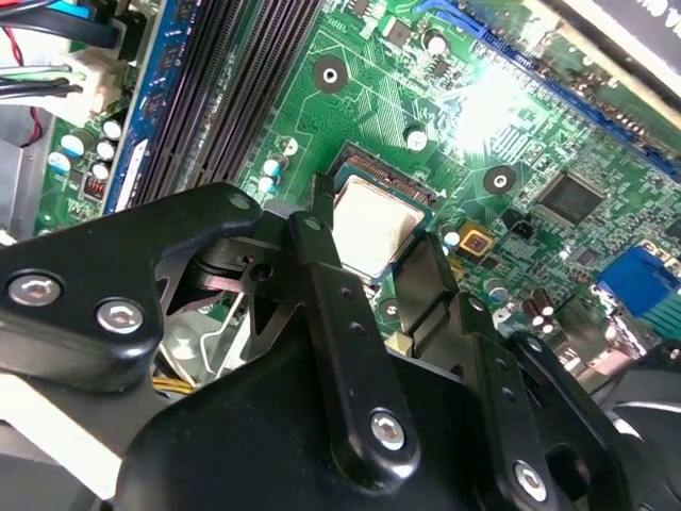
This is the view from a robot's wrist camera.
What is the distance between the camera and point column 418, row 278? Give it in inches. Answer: About 5.6 inches.
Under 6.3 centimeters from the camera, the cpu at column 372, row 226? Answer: Nope.
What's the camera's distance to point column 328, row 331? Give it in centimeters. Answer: About 7.7 centimeters.
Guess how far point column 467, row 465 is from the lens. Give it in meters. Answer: About 0.073 meters.
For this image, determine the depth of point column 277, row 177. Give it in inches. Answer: About 6.4 inches.
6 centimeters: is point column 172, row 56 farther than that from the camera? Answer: Yep.
